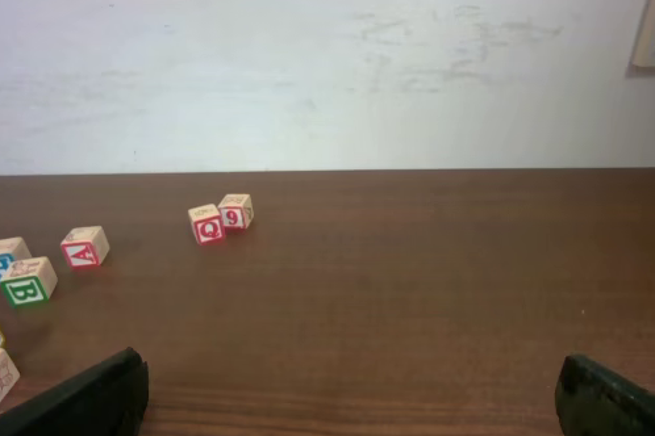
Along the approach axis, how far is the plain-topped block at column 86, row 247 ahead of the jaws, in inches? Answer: Roughly 11.7 inches.
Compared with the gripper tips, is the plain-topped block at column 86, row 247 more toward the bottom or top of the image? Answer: The plain-topped block at column 86, row 247 is nearer the top of the image than the gripper tips.
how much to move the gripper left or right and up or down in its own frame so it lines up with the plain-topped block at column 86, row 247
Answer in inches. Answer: Move the gripper 10.4 inches to the left and 5.1 inches down.
